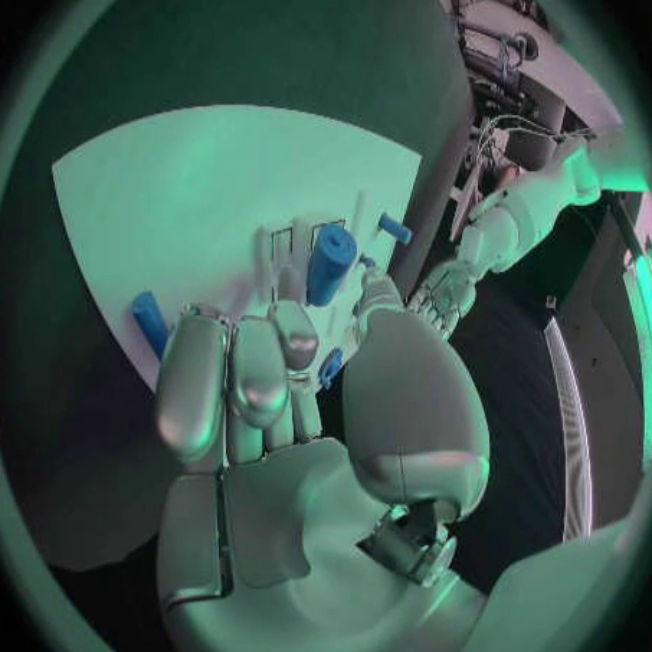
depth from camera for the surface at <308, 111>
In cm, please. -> 10.8
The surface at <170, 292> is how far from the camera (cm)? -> 9.8
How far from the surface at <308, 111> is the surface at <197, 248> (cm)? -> 10.8
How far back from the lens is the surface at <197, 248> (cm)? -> 10.1
